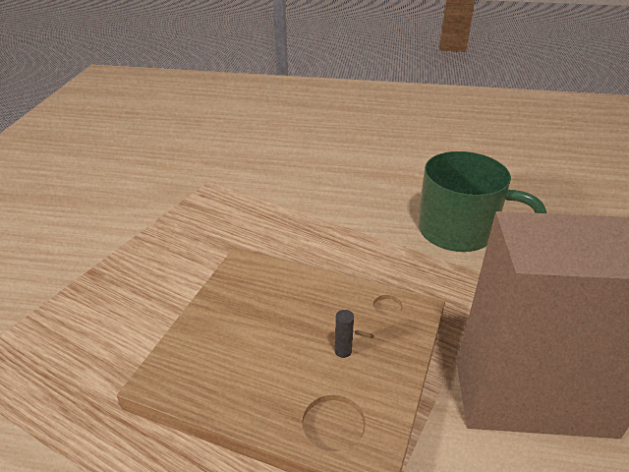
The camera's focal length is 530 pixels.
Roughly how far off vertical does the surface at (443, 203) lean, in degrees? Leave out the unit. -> 1
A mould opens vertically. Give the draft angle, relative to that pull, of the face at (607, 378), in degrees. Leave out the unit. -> 0
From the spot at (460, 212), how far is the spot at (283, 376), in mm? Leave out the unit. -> 219
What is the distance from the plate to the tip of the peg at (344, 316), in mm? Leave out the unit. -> 37
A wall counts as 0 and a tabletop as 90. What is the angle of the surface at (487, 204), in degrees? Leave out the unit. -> 1
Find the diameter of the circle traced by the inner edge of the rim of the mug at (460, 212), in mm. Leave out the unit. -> 75
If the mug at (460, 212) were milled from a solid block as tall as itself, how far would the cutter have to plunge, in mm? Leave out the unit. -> 63
